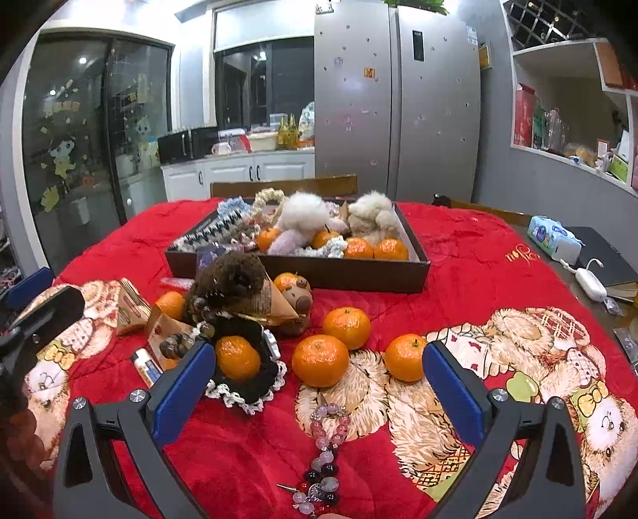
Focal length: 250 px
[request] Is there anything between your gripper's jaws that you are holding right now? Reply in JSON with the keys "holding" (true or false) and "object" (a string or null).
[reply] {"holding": false, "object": null}
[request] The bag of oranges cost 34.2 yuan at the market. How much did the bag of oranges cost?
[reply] 34.2 yuan
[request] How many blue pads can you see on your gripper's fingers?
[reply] There are two blue pads, one on each finger.
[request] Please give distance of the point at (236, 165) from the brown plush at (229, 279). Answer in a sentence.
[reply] The Euclidean distance from the point at (236, 165) to the brown plush at (229, 279) measures 1946 millimetres.
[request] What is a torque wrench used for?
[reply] It is used to tighten a bolt or nut to a specific torque.
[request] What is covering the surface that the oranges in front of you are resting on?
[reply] They are resting on a red quilted cloth printed with cartoon animals.
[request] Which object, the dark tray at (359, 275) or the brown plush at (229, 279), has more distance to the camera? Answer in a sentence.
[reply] Of the two, the dark tray at (359, 275) and the brown plush at (229, 279), the farther is the dark tray.
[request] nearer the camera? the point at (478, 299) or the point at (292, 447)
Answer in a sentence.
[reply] Of the point at (478, 299) and the point at (292, 447), the one in front from the camera's view is the point at (292, 447).
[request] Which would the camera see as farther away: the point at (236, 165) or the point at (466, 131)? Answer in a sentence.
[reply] Of the point at (236, 165) and the point at (466, 131), the one with the larger depth is the point at (236, 165).
